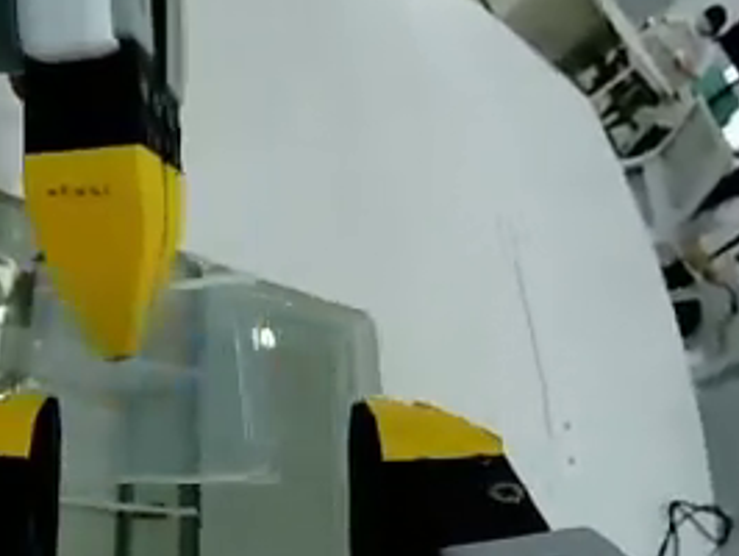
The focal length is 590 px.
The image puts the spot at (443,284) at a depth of 455 mm.
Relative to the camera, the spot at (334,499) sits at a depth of 275 mm.
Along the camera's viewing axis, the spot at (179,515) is 203 mm out.
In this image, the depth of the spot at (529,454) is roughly 459 mm.
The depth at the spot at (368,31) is 550 mm.
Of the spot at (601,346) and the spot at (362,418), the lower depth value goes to the spot at (362,418).
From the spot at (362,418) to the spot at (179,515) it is 127 mm.
